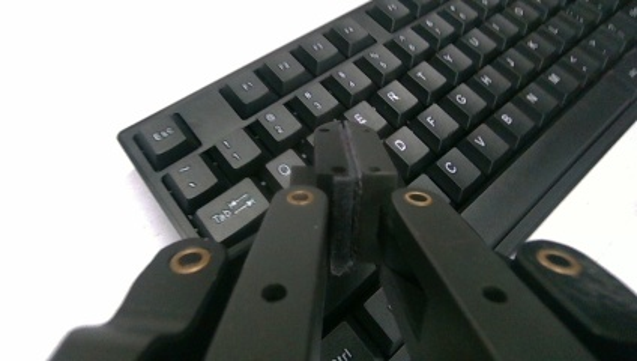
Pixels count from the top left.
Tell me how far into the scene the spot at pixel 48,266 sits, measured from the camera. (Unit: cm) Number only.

11

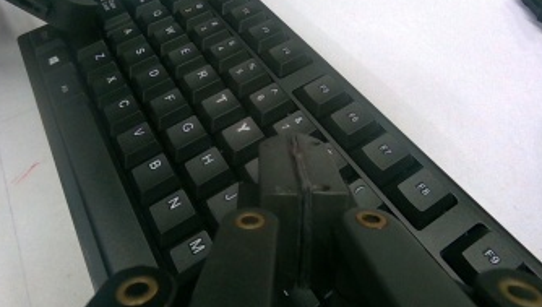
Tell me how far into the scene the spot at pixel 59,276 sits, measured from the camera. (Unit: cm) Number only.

13

